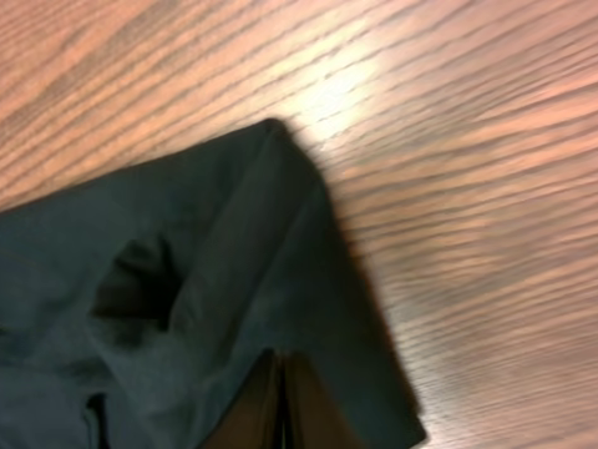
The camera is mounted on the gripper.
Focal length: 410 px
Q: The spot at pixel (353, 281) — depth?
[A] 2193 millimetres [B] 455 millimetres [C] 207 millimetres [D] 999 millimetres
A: [C]
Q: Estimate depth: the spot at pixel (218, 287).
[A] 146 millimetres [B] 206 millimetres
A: [B]
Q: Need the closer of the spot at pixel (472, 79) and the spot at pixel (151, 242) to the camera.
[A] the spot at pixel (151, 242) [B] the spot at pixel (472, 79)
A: [B]
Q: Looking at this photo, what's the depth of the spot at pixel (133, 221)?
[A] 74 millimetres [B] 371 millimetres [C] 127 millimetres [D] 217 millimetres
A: [D]
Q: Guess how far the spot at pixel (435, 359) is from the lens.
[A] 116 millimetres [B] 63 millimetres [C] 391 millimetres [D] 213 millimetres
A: [D]
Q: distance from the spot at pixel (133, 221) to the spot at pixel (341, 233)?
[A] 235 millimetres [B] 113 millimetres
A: [B]
